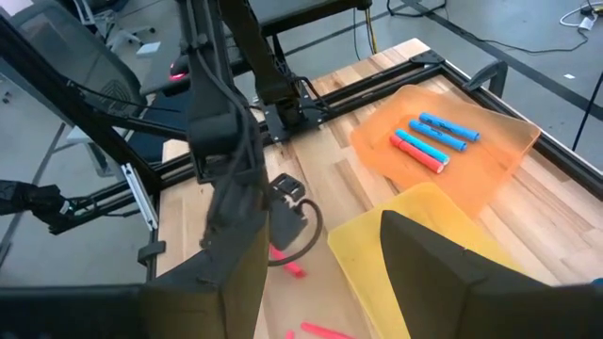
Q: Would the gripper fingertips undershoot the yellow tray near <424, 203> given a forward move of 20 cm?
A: yes
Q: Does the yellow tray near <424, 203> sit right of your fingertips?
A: yes
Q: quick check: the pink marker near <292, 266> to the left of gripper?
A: yes
